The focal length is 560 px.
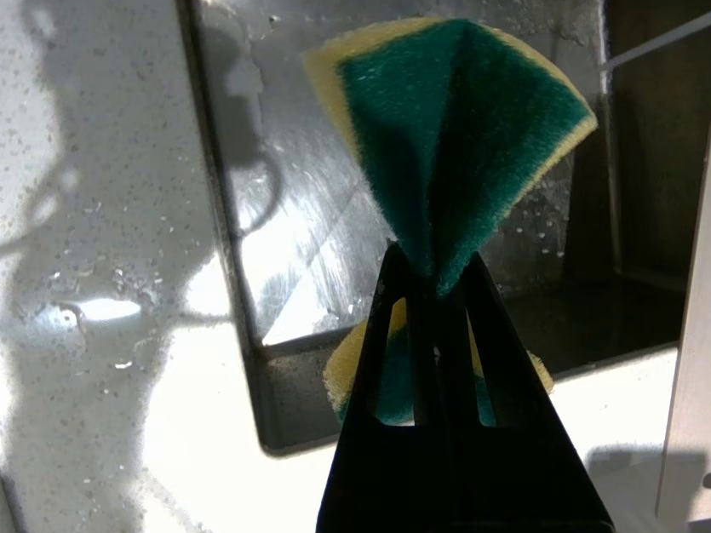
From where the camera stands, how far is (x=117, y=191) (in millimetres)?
329

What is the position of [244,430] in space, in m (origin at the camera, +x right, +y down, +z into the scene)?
(-0.075, 0.111, 0.371)

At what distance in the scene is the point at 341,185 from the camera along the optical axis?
58.7 centimetres

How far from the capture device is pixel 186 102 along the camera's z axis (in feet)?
1.109

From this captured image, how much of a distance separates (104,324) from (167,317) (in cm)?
3.6

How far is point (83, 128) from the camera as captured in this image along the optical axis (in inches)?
12.58

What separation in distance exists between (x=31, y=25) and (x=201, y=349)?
0.206m

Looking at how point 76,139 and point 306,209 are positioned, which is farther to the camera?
point 306,209

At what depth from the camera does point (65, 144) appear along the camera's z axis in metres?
0.318

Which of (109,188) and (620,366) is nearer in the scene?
(109,188)

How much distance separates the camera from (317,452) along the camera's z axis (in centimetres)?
39.2

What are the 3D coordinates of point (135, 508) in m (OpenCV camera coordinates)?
(-0.142, 0.156, 0.354)

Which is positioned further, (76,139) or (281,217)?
(281,217)

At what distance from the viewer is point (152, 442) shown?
0.352 meters

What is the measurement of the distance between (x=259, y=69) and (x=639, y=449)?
0.515m

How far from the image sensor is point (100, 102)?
321 mm

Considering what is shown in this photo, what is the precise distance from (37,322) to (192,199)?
0.113 metres

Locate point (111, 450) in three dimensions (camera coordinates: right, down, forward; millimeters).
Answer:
(-153, 115, 344)

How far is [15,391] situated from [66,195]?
0.117m

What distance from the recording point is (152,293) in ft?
1.122

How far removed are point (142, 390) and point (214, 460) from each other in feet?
0.222
